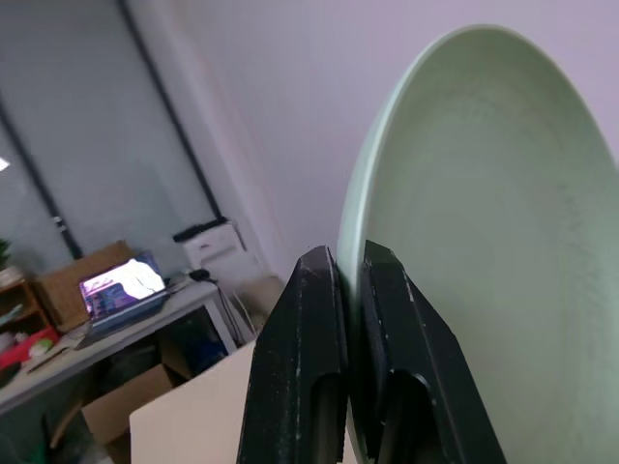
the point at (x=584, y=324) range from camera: 0.174 m
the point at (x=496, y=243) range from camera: 0.150 m
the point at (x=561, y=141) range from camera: 0.171 m
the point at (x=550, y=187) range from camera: 0.174 m
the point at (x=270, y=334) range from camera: 0.065 m
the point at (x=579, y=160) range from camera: 0.176 m
